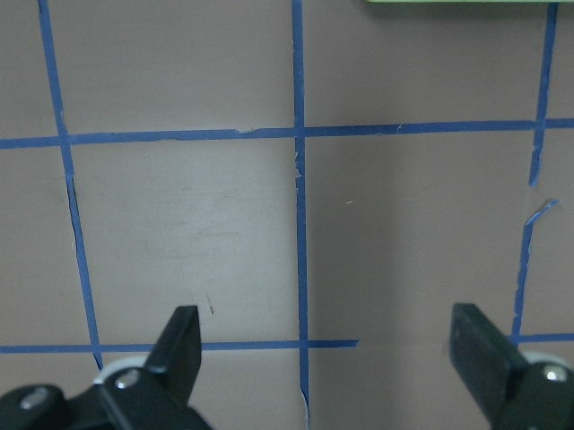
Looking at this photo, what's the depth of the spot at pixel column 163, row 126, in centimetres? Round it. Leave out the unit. 42
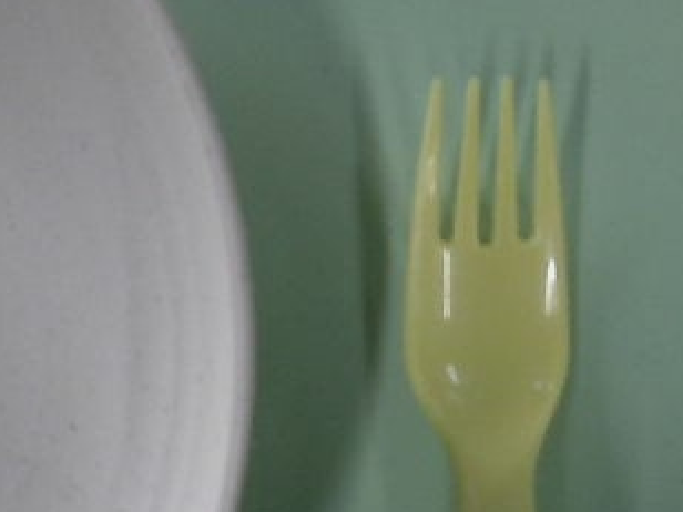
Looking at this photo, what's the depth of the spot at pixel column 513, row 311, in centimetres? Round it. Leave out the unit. 16
